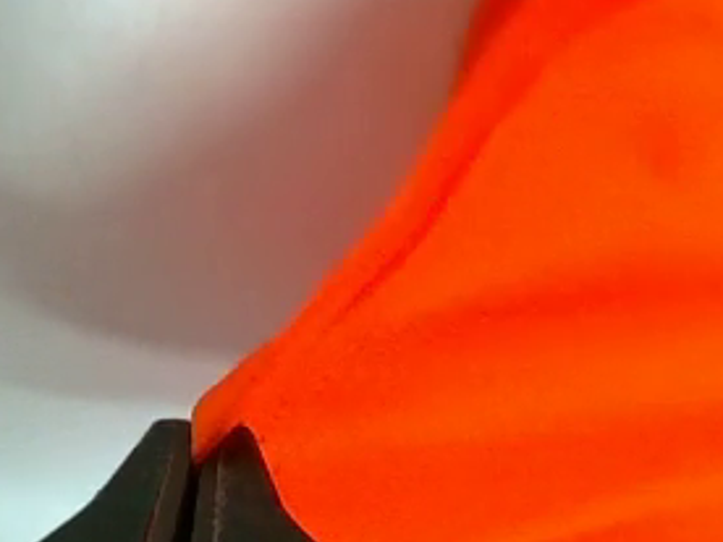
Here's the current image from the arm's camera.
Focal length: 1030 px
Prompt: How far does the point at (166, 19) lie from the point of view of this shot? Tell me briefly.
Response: 16.0 cm or so.

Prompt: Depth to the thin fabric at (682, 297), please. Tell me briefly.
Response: Approximately 21.3 cm.

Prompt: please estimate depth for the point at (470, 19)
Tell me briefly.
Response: Around 17.5 cm.

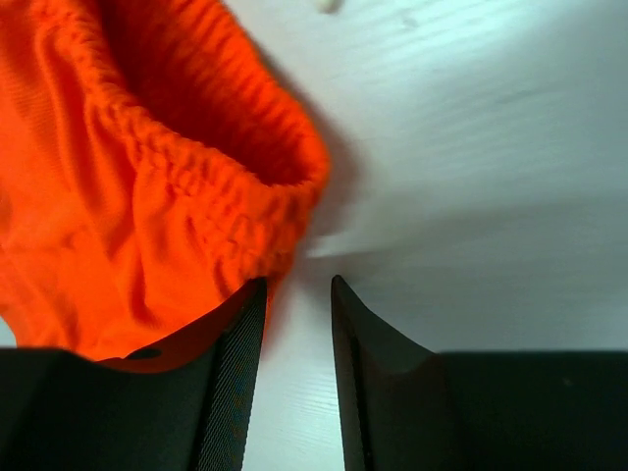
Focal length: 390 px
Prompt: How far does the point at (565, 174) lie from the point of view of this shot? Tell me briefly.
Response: 9.2 cm or so.

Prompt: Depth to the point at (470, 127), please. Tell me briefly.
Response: Approximately 9.8 cm.

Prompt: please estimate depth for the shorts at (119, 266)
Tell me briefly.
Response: Around 18.8 cm.

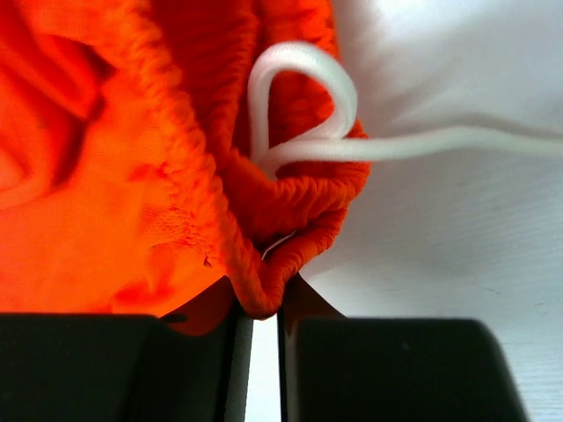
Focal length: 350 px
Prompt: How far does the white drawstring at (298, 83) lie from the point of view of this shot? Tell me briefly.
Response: 12.9 cm or so.

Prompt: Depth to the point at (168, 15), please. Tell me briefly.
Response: Approximately 12.3 cm.

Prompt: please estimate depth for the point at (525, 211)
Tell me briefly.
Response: Around 13.7 cm.

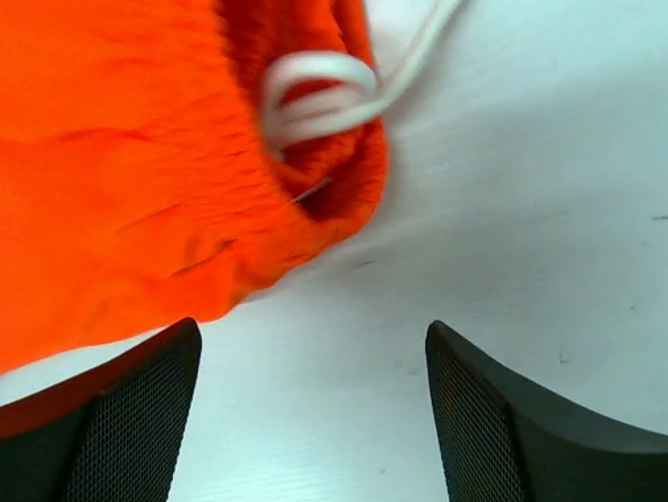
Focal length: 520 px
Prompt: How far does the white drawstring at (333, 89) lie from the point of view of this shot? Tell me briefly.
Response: 17.5 cm or so.

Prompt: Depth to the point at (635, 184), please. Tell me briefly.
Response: Approximately 18.5 cm.

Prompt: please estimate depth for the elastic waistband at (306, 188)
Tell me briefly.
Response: Around 18.0 cm.

